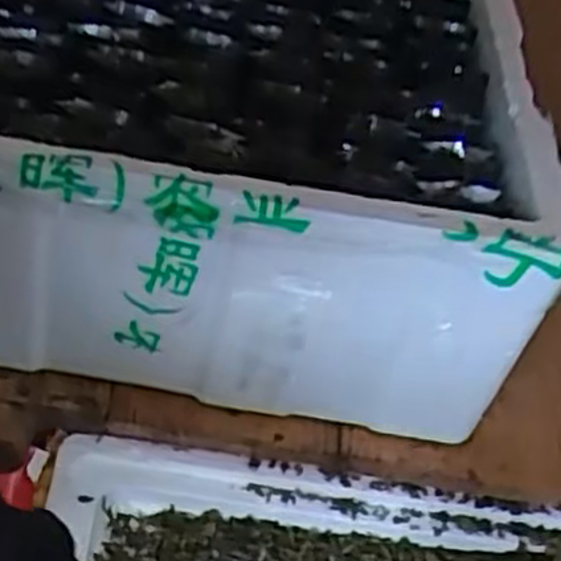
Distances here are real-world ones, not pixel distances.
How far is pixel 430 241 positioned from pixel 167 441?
0.205 m

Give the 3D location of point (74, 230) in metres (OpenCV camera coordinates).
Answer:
(-0.111, -0.027, 0.494)

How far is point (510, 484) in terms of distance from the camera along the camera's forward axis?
61.0cm

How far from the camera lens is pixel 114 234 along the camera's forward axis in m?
0.499

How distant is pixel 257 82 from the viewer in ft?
2.015

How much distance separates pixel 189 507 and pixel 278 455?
0.066 m

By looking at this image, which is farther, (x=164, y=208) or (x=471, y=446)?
(x=471, y=446)

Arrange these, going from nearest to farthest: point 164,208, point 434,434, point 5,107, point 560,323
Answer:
1. point 164,208
2. point 5,107
3. point 434,434
4. point 560,323

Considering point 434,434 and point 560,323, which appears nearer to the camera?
point 434,434

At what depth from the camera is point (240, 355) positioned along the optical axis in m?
0.560

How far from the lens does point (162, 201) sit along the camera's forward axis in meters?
0.488

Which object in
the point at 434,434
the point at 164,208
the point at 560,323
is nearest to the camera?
the point at 164,208

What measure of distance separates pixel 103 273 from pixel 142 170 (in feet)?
0.224

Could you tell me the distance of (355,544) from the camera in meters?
0.588

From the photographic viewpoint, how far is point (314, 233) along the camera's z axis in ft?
1.624

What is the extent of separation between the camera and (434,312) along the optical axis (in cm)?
53.6

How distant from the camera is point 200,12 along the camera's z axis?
66.1 cm

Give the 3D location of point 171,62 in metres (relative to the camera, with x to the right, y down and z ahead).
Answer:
(-0.072, -0.138, 0.614)

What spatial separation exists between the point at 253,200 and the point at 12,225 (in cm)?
13.0

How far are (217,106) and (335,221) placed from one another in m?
0.126

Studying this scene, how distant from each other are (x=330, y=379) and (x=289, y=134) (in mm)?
148

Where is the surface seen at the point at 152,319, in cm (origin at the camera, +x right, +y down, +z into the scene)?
(-7.6, 2.3, 54.5)

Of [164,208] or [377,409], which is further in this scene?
[377,409]
